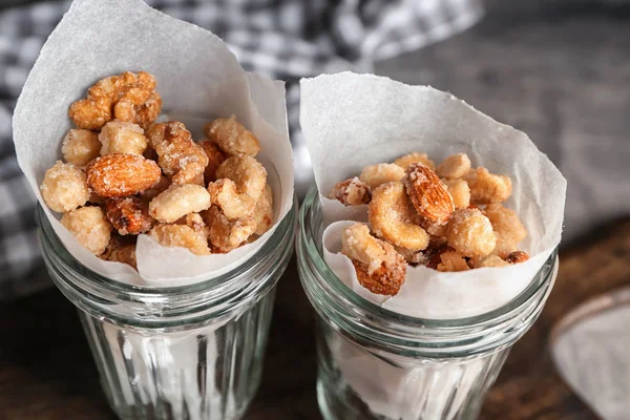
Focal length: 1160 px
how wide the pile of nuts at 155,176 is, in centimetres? 6.6 cm.
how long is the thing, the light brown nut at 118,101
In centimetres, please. 2.9 cm.
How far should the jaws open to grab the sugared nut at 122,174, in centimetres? 1.2 cm.
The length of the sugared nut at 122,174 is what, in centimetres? 2.2 cm.
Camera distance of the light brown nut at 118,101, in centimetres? 37.3 cm.
